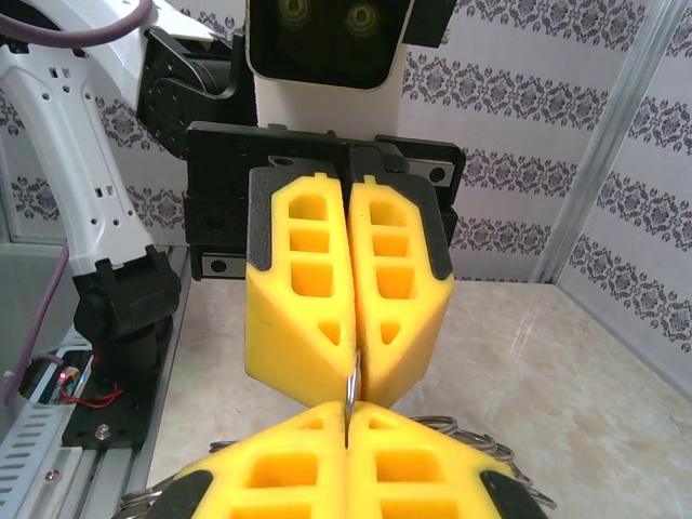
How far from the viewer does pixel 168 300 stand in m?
0.419

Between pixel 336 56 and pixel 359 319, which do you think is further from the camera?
pixel 336 56

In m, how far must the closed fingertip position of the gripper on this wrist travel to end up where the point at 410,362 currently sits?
0.020

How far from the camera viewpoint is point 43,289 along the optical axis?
57.7cm

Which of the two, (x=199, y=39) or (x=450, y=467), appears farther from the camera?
(x=199, y=39)

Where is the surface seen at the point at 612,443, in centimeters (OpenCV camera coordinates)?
(32.0, 21.6, 50.5)

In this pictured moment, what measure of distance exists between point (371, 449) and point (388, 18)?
110 millimetres

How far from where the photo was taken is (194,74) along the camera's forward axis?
230mm

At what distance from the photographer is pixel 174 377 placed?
1.570ft

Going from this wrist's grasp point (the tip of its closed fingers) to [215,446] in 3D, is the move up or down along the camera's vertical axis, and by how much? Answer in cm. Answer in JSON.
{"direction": "down", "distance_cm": 14.0}

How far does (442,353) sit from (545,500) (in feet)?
0.738

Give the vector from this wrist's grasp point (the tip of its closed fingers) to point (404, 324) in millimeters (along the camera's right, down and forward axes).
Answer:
(13, -21, 4)

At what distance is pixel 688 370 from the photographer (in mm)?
653

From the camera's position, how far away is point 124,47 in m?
0.263

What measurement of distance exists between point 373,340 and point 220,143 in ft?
0.269

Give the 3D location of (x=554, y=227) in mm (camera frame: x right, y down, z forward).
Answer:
(438, -77, 892)

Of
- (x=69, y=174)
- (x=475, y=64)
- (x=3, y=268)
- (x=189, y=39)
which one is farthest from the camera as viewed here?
(x=475, y=64)

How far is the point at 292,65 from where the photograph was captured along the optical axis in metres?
0.131

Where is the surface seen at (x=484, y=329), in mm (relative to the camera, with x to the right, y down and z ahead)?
(222, 104, 681)

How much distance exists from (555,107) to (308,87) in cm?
76.6

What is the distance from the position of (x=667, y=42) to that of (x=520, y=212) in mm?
362

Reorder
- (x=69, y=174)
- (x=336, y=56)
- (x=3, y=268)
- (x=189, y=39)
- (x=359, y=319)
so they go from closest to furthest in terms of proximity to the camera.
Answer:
1. (x=359, y=319)
2. (x=336, y=56)
3. (x=189, y=39)
4. (x=69, y=174)
5. (x=3, y=268)

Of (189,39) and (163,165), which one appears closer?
(189,39)

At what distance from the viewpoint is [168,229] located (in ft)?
2.371

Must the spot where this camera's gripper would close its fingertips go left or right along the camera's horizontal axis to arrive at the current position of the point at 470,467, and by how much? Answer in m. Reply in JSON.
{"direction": "right", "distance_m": 0.018}

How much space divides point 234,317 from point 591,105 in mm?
731

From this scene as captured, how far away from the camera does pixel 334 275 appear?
0.337ft
